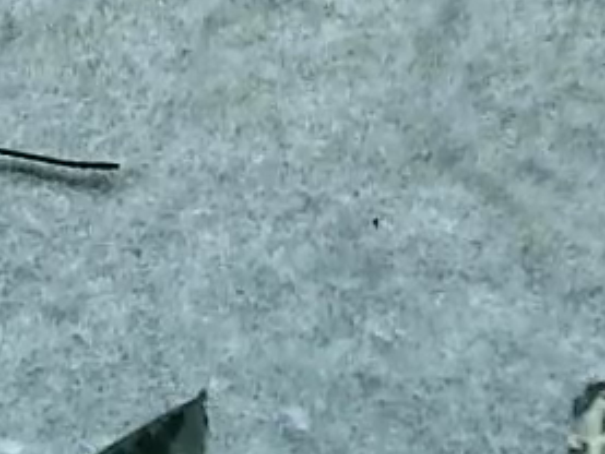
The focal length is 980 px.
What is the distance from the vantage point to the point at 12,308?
7.11 inches

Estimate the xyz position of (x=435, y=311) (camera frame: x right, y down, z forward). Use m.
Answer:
(0.023, 0.015, 0.175)

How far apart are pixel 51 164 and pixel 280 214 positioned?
45mm

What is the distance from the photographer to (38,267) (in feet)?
0.596

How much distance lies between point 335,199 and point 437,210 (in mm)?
18

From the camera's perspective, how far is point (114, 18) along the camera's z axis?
0.188 metres

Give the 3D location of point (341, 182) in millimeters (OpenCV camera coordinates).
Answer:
(7, -8, 180)

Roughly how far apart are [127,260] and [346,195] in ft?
0.137

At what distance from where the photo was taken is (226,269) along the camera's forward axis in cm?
17.9

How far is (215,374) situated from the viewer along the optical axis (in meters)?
0.176

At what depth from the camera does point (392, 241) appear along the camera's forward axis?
0.581 ft

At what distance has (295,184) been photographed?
0.180 meters

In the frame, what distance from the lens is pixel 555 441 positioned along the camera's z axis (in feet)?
0.556

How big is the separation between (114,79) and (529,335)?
0.089m

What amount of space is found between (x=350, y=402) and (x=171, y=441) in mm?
54

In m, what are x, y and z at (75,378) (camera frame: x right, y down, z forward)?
(-0.042, 0.028, 0.178)

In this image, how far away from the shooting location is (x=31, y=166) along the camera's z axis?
18.5cm
